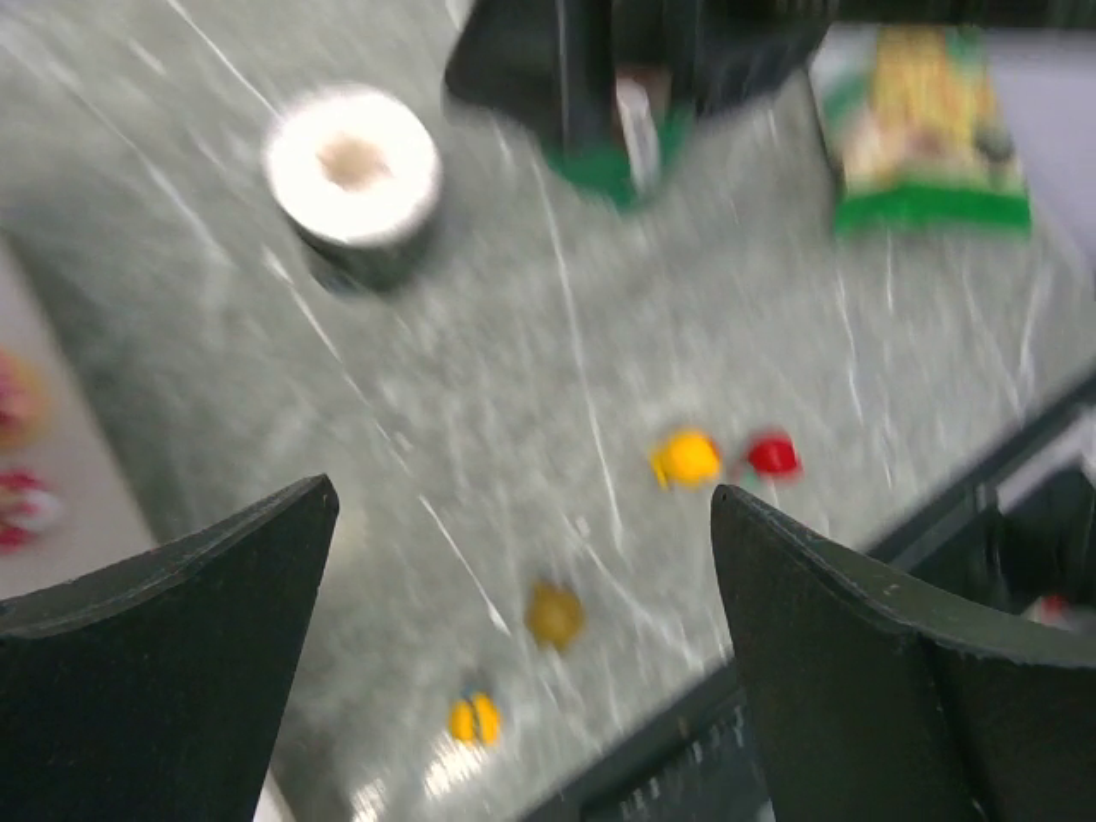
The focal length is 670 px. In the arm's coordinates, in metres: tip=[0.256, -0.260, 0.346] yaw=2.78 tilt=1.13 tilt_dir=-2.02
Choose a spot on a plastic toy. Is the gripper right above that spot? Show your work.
Plastic toy: at (687, 461)
Where the gripper would land: (456, 554)
Error right in the image ≈ 0.151 m
Error up in the image ≈ 0.062 m
Image right, in the arm's axes = (cos(yaw), sin(yaw)) = (cos(2.78), sin(2.78)) = (-0.935, 0.354)
Image up, in the arm's axes = (-sin(yaw), cos(yaw)) = (-0.354, -0.935)
Move = error right × image right + error up × image up = 0.151 × (-0.935, 0.354) + 0.062 × (-0.354, -0.935) = (-0.163, -0.005) m
Target = tip + move = (0.256, -0.260) + (-0.163, -0.005) = (0.093, -0.265) m
Distance to move = √((-0.163)² + (-0.005)²) = 0.163 m
Lined up (within 0.02 m)? 0.163 ≥ 0.02, so no
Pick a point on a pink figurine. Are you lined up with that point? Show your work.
Pink figurine: at (28, 504)
Where the gripper would land: (456, 554)
Error right in the image ≈ -0.232 m
Error up in the image ≈ 0.018 m
Image right, in the arm's axes = (cos(yaw), sin(yaw)) = (cos(2.78), sin(2.78)) = (-0.935, 0.354)
Image up, in the arm's axes = (-sin(yaw), cos(yaw)) = (-0.354, -0.935)
Move = error right × image right + error up × image up = -0.232 × (-0.935, 0.354) + 0.018 × (-0.354, -0.935) = (0.211, -0.099) m
Target = tip + move = (0.256, -0.260) + (0.211, -0.099) = (0.467, -0.359) m
Distance to move = √(0.211² + (-0.099)²) = 0.233 m
Lined up (within 0.02 m)? 0.233 ≥ 0.02, so no
